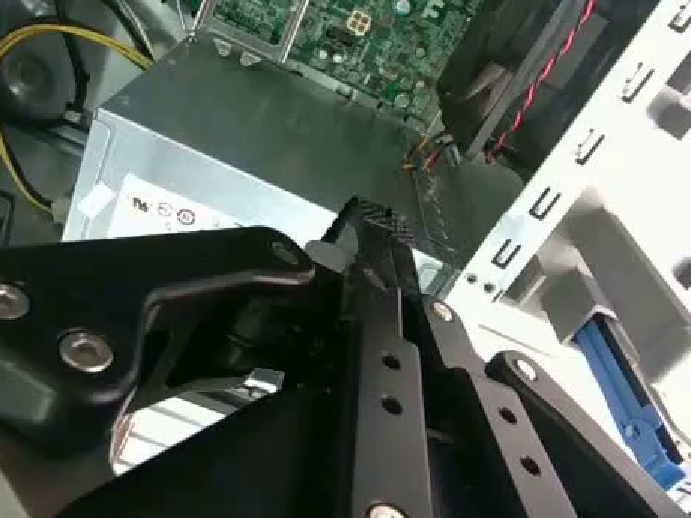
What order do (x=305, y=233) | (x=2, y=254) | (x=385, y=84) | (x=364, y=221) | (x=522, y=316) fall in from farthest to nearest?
(x=522, y=316)
(x=385, y=84)
(x=305, y=233)
(x=364, y=221)
(x=2, y=254)

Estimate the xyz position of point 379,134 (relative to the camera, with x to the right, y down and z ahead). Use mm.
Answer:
(18, -66, 315)

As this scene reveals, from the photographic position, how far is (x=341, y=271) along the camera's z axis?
13.3 cm

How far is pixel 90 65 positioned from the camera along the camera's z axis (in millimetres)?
341

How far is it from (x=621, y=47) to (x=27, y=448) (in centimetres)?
17.7

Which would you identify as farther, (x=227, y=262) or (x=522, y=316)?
(x=522, y=316)

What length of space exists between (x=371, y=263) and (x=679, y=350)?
0.197 metres

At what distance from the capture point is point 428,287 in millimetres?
231

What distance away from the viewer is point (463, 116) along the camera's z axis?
238 mm

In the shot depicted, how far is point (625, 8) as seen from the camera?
0.175 meters

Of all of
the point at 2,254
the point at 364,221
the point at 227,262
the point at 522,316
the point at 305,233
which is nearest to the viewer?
the point at 2,254

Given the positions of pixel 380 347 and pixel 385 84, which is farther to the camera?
pixel 385 84

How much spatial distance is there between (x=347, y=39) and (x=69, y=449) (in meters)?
0.287

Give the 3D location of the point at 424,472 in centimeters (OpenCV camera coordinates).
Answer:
(1.0, 2.7, 7.6)

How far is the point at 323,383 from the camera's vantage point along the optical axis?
0.102 metres

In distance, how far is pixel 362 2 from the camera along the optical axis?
31.2 cm

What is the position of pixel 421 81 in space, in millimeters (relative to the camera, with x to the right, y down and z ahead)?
(41, -97, 329)

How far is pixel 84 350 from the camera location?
7.2cm

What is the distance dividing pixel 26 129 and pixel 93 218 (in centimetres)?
17.5

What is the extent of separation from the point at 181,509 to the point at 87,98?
1.119 ft

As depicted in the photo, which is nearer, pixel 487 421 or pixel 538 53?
pixel 487 421

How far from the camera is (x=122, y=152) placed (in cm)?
20.8

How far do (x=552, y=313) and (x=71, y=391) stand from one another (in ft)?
1.259
